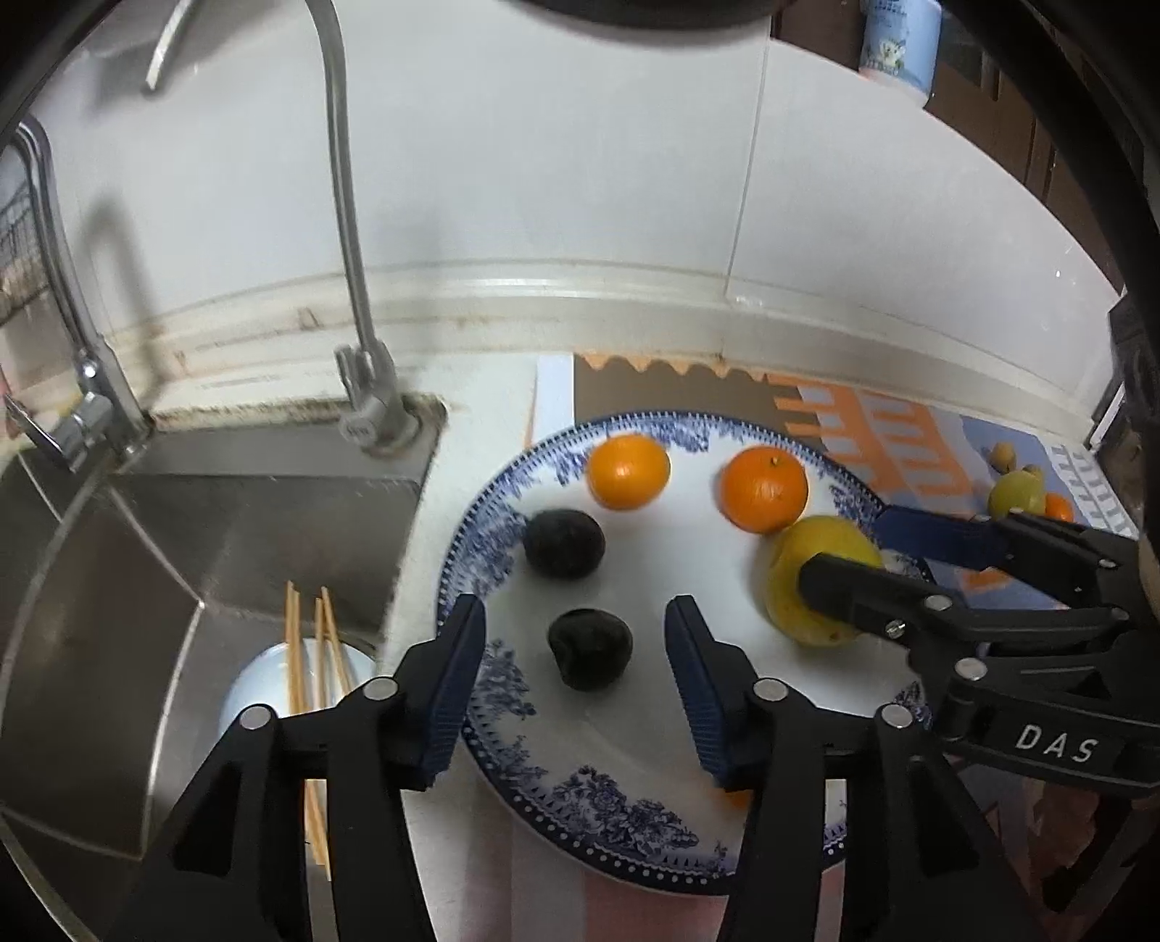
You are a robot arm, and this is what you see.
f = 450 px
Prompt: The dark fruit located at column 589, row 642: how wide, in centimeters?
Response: 2.5 cm

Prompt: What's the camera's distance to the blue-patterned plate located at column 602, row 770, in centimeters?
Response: 11.5 cm

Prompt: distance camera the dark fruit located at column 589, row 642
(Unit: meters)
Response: 0.130 m

